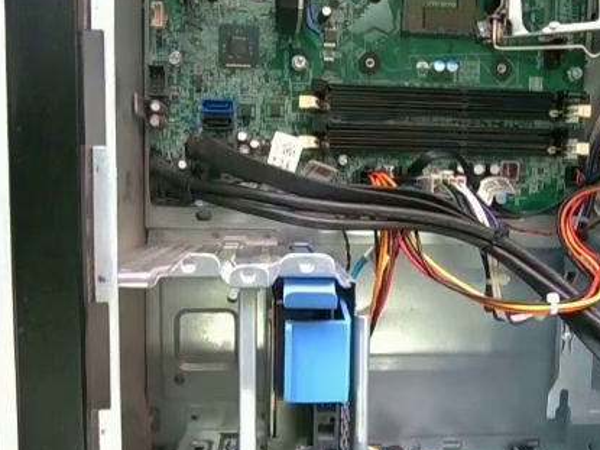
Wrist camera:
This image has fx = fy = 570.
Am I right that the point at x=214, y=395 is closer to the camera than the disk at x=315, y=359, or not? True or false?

false

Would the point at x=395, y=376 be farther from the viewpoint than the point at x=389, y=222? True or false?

true

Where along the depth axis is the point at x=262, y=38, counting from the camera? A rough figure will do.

about 12 inches

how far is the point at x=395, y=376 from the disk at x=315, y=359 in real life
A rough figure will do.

about 7 inches

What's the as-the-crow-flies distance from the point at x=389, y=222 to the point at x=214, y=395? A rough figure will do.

about 6 inches

